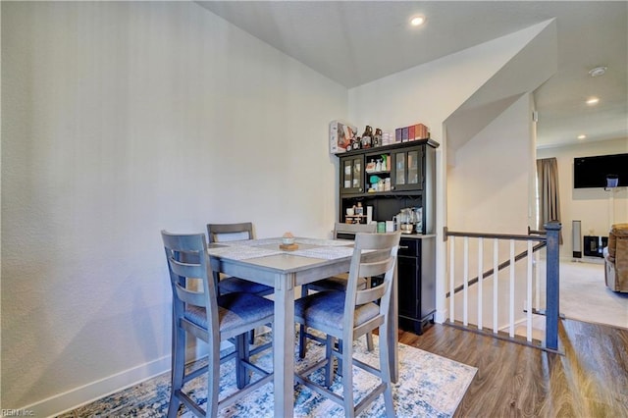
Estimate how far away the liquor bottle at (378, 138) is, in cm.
314.0
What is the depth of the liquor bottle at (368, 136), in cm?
320.3
